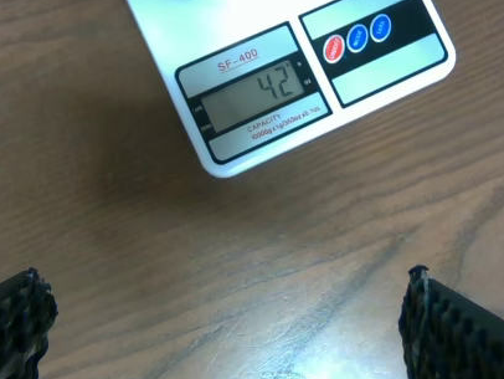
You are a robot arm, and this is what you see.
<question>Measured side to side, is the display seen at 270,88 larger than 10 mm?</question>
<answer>yep</answer>
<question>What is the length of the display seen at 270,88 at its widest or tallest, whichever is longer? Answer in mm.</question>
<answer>51</answer>
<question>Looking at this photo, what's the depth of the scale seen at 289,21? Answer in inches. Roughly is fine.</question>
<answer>9</answer>
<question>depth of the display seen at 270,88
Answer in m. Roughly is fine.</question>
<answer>0.21</answer>
